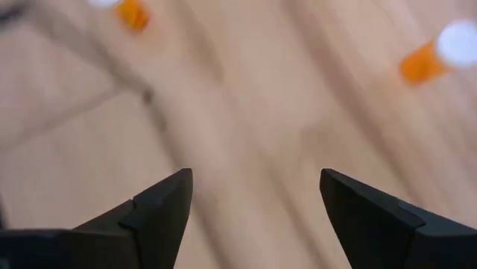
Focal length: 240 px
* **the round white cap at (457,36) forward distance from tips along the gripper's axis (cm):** 16.8
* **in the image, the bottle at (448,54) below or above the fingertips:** above
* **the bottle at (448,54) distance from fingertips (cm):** 26.2
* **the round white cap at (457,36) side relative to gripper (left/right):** right
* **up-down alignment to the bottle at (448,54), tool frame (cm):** up by 4.8
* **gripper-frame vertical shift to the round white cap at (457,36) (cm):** up by 6.5
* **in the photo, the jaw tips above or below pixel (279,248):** above
